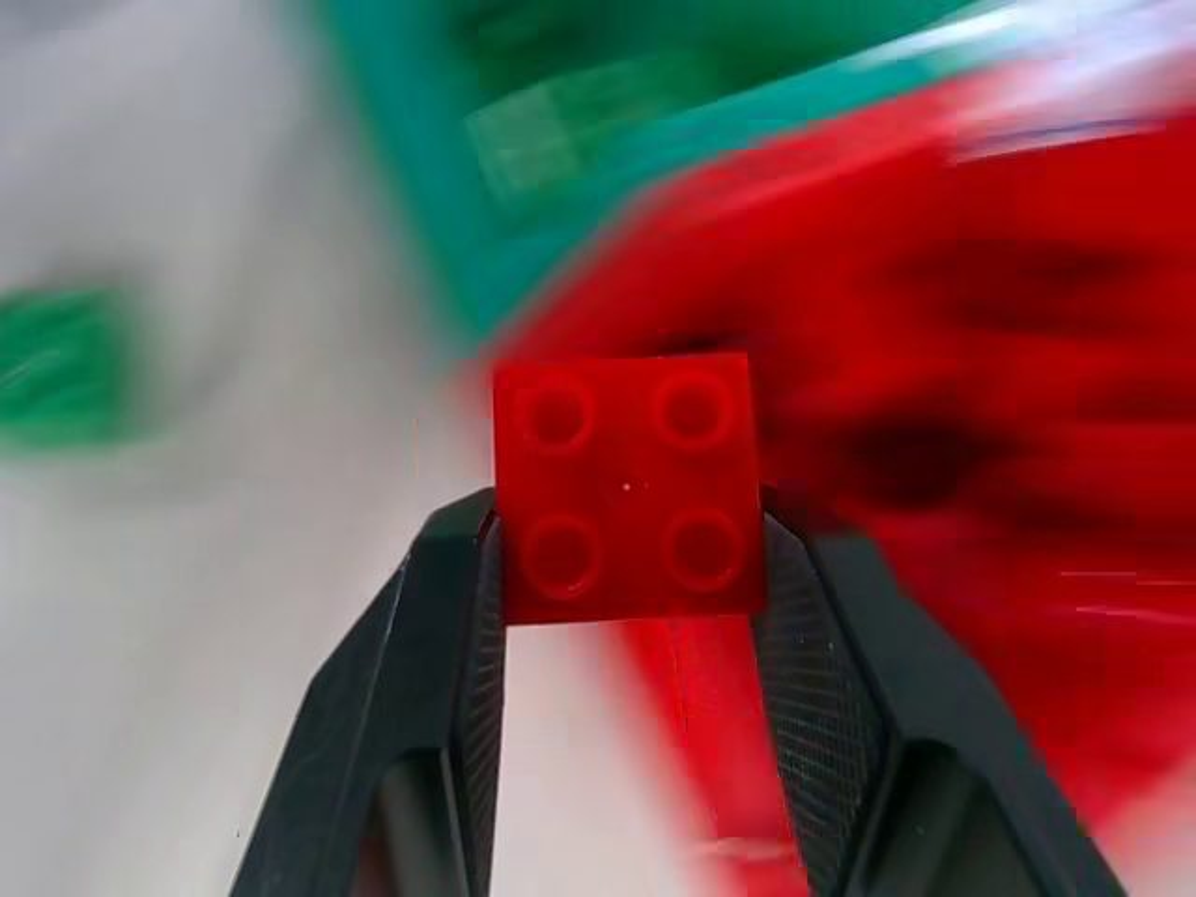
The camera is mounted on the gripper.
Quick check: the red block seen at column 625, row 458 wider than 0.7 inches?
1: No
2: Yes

2

